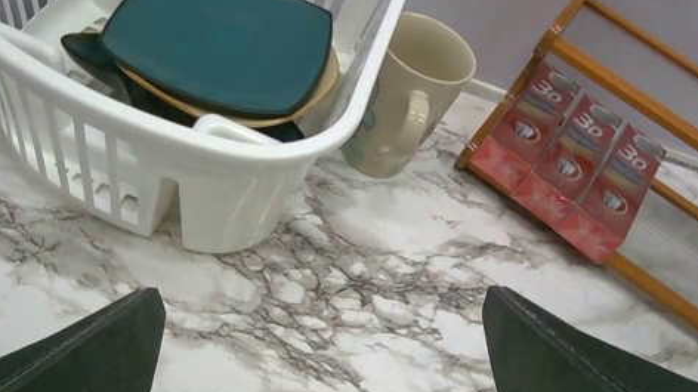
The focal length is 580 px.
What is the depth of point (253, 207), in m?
0.414
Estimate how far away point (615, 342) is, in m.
0.563
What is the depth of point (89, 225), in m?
0.461
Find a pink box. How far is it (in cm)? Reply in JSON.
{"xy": [602, 216], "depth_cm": 56.6}
